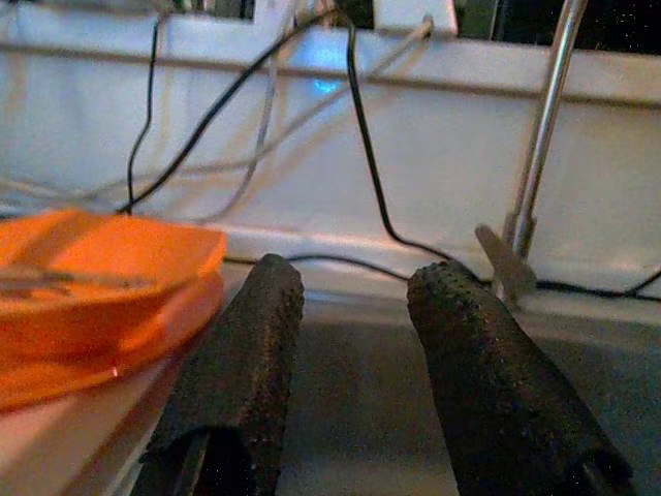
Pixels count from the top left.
From where the picture was taken, the orange bowl at column 114, row 248 is about 35.1 cm away.
Relative to the camera, the surface at column 146, row 74 sits at a depth of 42.0 cm.
The picture puts the surface at column 441, row 256 at a depth of 43.1 cm.
Subtracting the depth of the surface at column 108, row 464 from that of the surface at column 153, row 323 gives 7.6 cm.
From the orange bowl at column 114, row 248 to the surface at column 160, row 313 it is 12.1 cm.
The vector from the surface at column 114, row 455 to the surface at column 441, row 256 has a length of 33.4 cm.
The picture puts the surface at column 160, row 313 at a depth of 26.6 cm.
Seen from the camera, the surface at column 114, row 455 lies at a depth of 19.5 cm.
